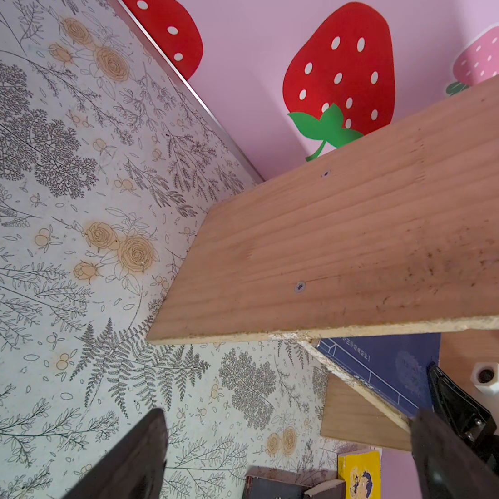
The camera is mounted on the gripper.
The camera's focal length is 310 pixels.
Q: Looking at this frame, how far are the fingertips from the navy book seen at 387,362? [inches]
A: 8.2in.
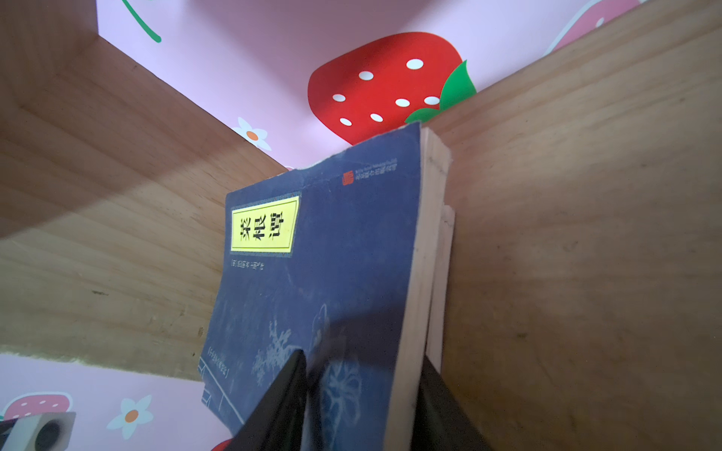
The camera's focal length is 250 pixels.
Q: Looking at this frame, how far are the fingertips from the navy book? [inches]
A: 2.0in.
